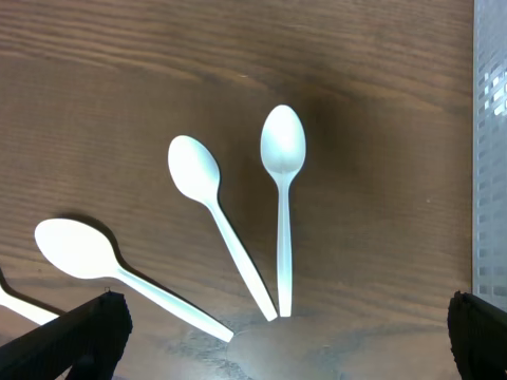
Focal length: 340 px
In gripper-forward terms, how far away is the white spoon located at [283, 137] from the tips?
Approx. 204mm.
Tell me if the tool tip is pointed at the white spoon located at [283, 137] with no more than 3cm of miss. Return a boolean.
True
